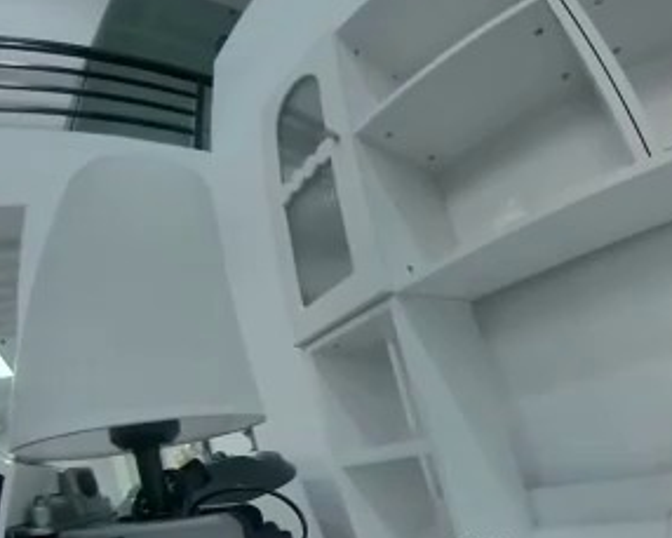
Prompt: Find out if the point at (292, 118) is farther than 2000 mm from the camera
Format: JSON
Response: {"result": false}

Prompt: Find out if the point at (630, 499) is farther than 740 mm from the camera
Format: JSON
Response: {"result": false}

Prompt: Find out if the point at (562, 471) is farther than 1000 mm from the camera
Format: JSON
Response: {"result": false}

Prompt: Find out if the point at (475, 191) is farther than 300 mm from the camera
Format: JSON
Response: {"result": true}

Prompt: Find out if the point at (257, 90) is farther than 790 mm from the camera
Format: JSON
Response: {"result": true}

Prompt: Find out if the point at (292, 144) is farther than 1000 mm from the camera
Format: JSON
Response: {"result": false}

